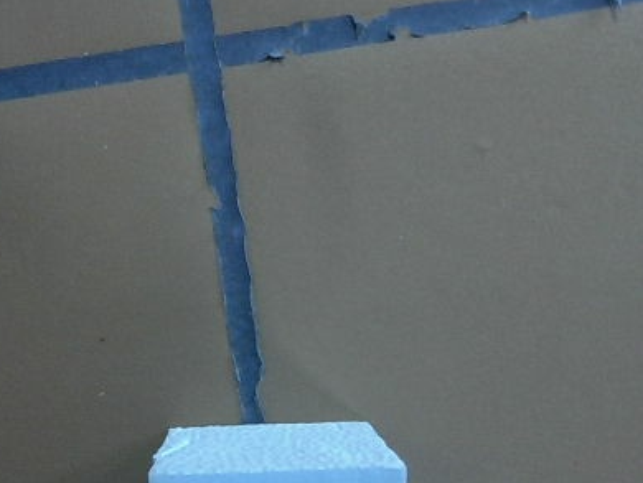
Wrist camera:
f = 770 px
The range from the camera to point (396,338) is 235 mm.
Measured in 3D, the distance from point (43,60) to point (536,468) is 194 mm.
The distance of point (579,200) from point (587,160) is about 12 mm.
The estimated depth of point (579,200) from the camera is 243 mm.
The direct distance between point (211,76) and point (88,305) works out to 79 mm.
The distance between the lens and point (211,76) is 233 mm.
The distance between the lens and point (536,468) is 237 mm.
